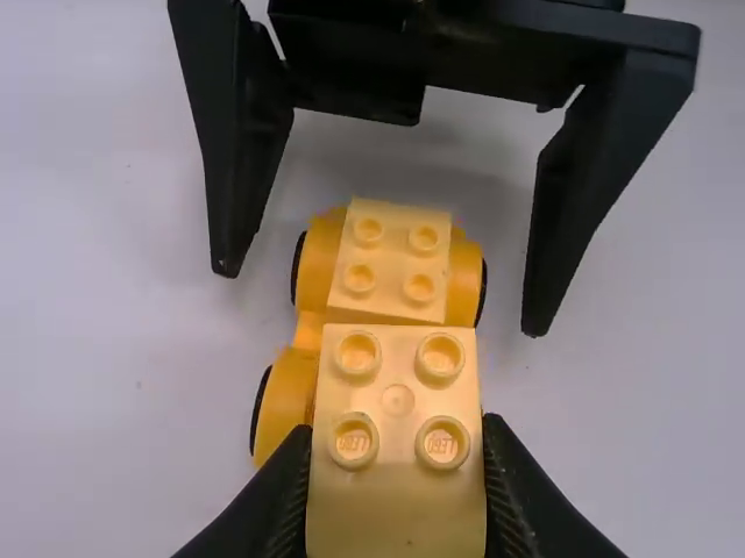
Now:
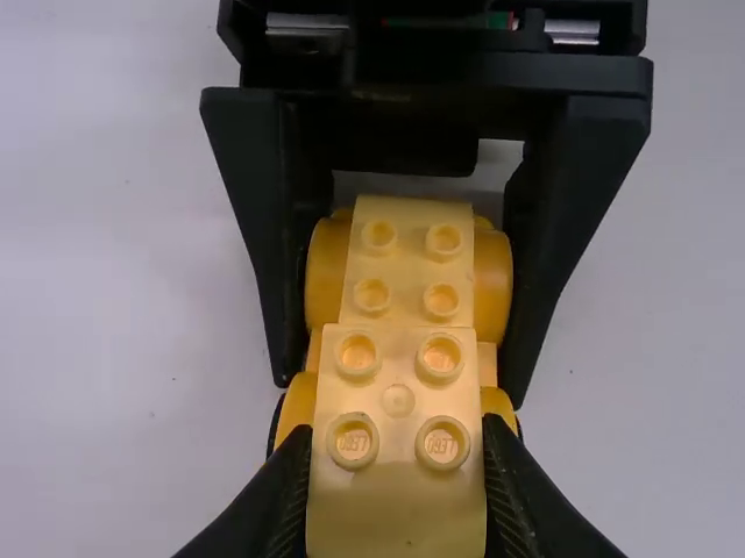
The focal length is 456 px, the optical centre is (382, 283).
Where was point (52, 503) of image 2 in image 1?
[45, 461]
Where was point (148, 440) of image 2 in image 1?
[140, 408]
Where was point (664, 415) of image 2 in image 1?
[610, 410]
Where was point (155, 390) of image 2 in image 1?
[150, 363]
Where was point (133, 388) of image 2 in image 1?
[129, 361]
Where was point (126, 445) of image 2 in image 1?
[119, 412]
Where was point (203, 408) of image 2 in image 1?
[194, 382]
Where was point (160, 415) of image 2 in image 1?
[153, 386]
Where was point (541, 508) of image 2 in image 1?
on the gripper
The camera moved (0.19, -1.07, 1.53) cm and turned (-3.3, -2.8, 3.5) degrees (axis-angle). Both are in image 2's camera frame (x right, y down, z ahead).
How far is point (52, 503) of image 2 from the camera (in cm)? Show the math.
Match in image 1: (45, 461)
Lens distortion: small
Without the rotation = (45, 461) rotated by (3.3, 2.8, -3.5) degrees = (95, 444)
Shift in y = 444 - 503 = -59 px
Pixels from centre = 444 - 283 = 161 px
Depth = (focal length * move down - pixels from centre * move ahead) / shift = (456 * (-1.07) - 161 * 1.53) / (-59) = (-487.92 - 246.33) / (-59) = -734.25 / (-59) = 12.4 cm
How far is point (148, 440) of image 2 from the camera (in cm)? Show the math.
Match in image 1: (140, 408)
Lens distortion: small
Without the rotation = (140, 408) rotated by (3.3, 2.8, -3.5) degrees = (178, 391)
Shift in y = 391 - 440 = -49 px
Pixels from centre = 391 - 283 = 108 px
Depth = (focal length * move down - pixels from centre * move ahead) / shift = (456 * (-1.07) - 108 * 1.53) / (-49) = (-487.92 - 165.24) / (-49) = -653.16 / (-49) = 13.3 cm
